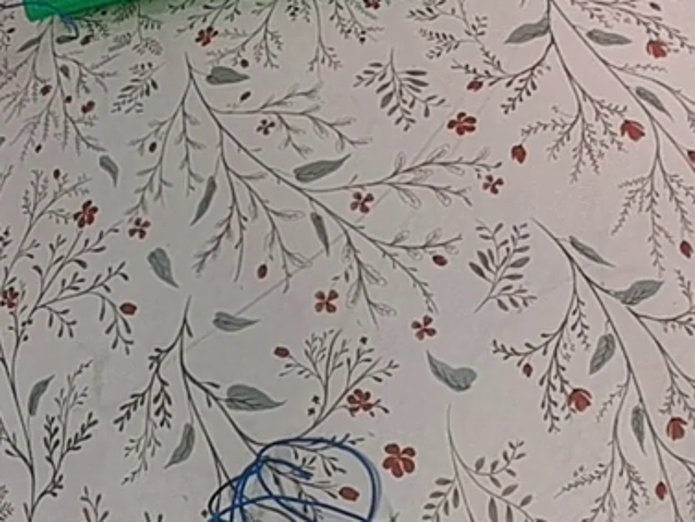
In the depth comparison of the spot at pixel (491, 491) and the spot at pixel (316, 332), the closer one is the spot at pixel (491, 491).
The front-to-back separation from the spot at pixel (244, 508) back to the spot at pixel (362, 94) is 9.7 centimeters.
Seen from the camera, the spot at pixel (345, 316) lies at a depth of 33.1 centimeters.
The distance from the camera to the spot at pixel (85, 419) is 32.9 centimeters.
